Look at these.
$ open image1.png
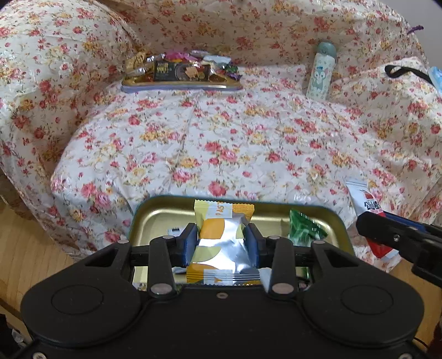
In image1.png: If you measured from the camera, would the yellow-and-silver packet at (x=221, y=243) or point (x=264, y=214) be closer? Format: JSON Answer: {"answer": "yellow-and-silver packet at (x=221, y=243)"}
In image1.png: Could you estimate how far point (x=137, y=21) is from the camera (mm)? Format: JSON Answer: {"answer_mm": 436}
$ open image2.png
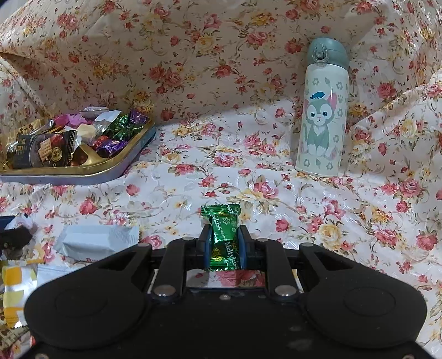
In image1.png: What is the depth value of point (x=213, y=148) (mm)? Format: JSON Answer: {"answer_mm": 355}
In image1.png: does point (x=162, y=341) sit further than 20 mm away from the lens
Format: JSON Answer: {"answer": true}
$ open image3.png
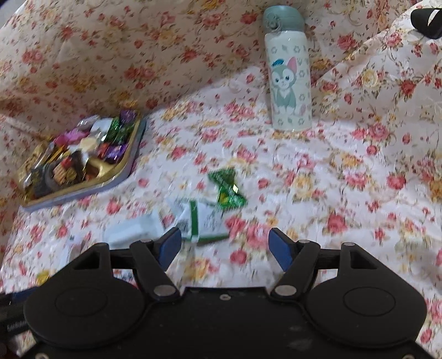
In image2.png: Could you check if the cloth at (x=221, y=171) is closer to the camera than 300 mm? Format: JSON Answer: {"answer": true}
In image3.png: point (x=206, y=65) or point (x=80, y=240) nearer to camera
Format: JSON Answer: {"answer": "point (x=80, y=240)"}
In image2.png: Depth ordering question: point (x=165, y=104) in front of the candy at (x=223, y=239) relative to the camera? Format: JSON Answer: {"answer": false}
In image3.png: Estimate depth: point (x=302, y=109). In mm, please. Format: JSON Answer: {"answer_mm": 273}
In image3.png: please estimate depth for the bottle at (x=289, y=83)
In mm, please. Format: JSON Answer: {"answer_mm": 255}
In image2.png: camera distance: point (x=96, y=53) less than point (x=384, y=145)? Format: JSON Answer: {"answer": false}
